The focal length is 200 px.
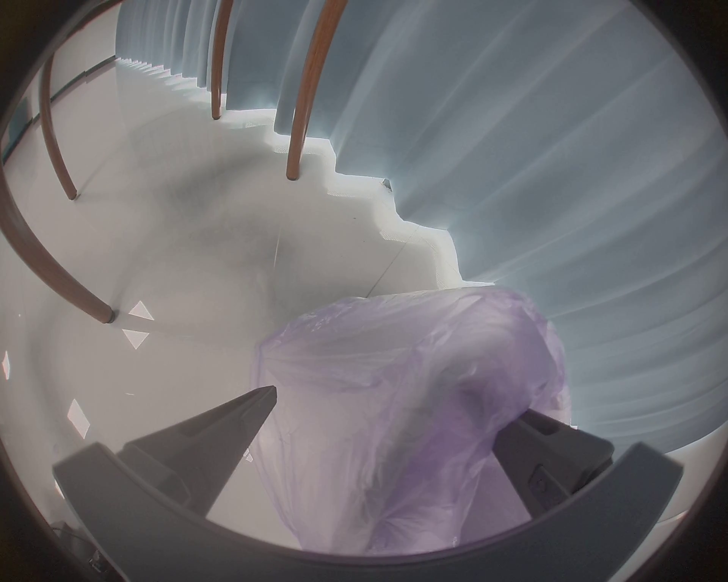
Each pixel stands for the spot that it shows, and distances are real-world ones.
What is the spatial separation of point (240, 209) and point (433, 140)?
0.40 m

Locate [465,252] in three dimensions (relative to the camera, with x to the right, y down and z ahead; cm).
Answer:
(24.7, -9.7, 43.8)

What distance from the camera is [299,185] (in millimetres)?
393

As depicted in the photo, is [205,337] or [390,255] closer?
[205,337]

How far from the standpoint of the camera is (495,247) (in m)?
0.38

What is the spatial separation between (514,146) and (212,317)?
21.83 inches

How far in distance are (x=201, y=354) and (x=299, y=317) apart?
167mm

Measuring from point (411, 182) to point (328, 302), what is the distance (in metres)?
0.30

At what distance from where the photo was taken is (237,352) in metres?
0.26

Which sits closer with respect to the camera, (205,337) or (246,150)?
(205,337)

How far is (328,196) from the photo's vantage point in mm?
416

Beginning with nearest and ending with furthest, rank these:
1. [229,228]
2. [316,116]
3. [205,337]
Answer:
[205,337]
[229,228]
[316,116]

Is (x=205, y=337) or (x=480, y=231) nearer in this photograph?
(x=205, y=337)

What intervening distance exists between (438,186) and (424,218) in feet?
0.29

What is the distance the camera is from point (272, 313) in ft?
0.98

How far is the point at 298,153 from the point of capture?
1.072 feet

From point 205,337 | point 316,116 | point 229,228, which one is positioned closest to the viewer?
point 205,337

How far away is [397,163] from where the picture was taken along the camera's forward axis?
38.1 cm

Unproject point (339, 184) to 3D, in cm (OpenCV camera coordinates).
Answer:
(-5.8, -26.4, 44.2)

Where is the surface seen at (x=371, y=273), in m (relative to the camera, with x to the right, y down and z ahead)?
(0.015, -0.039, 0.398)

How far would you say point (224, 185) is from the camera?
0.33 meters

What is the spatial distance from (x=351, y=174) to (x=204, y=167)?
1.147 feet

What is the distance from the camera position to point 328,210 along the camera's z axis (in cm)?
40.2
